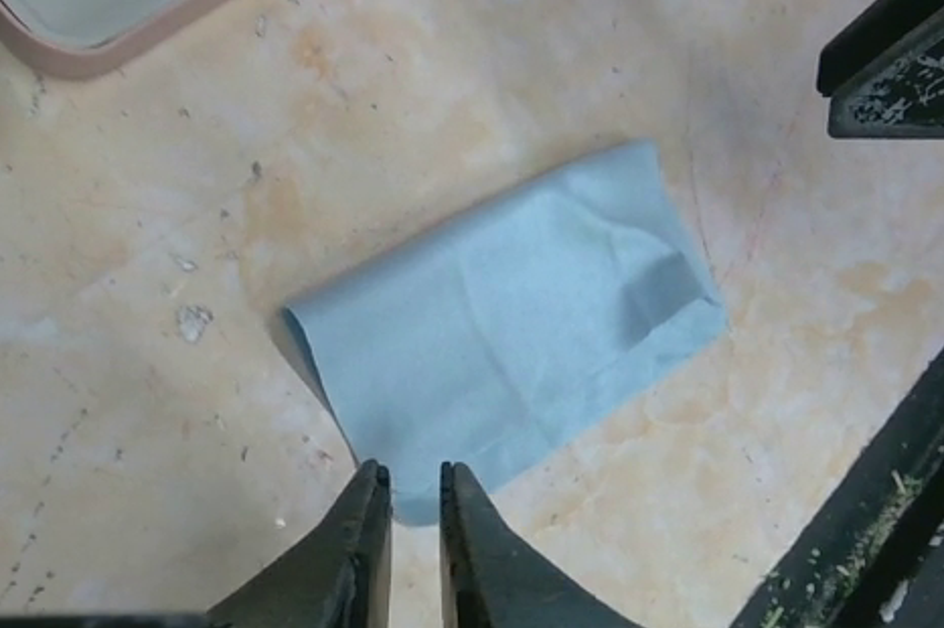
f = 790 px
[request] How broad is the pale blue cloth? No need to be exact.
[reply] The width across the pale blue cloth works out to 7cm.
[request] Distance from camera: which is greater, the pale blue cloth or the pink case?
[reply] From the camera's viewpoint, the farther of the pale blue cloth and the pink case is the pale blue cloth.
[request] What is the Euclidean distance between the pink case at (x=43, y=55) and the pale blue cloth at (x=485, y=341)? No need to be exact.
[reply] The vector from the pink case at (x=43, y=55) to the pale blue cloth at (x=485, y=341) has a length of 13cm.
